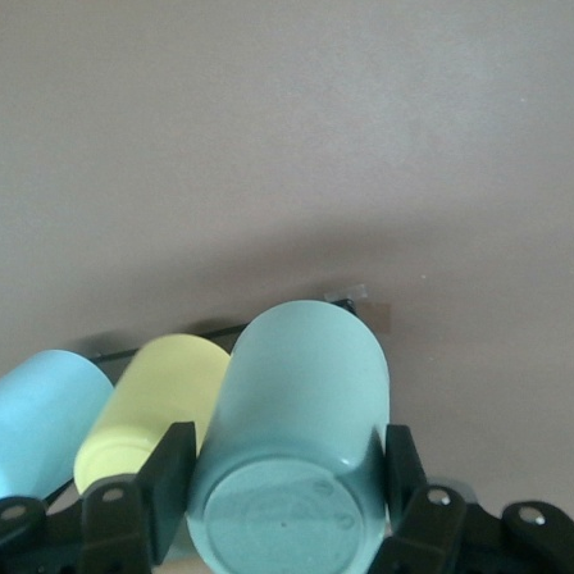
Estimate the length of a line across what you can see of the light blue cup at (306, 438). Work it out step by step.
Physical size ~ 5.0 cm
Edges: (208, 435), (382, 441)
Size in the image = sqrt((382 - 208)**2 + (441 - 435)**2) = 174 px
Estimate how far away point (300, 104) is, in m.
0.339
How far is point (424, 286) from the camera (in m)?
0.360
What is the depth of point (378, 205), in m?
0.350
